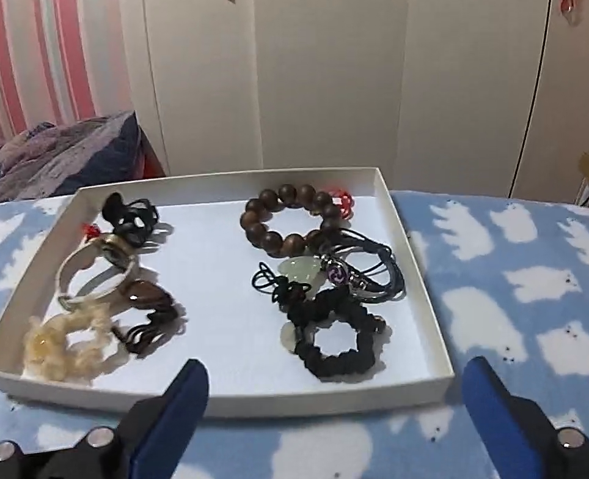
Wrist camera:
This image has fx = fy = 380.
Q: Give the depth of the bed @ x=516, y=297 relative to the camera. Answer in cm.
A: About 26.7 centimetres from the camera.
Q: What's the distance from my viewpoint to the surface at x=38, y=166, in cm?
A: That's 105.6 centimetres.
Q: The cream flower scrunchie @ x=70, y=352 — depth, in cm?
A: I'd estimate 23.0 centimetres.
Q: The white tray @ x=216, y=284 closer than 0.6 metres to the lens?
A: Yes
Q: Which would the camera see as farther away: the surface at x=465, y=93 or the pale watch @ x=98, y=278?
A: Looks like the surface at x=465, y=93.
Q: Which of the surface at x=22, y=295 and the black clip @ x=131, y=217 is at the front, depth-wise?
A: The closer one is the surface at x=22, y=295.
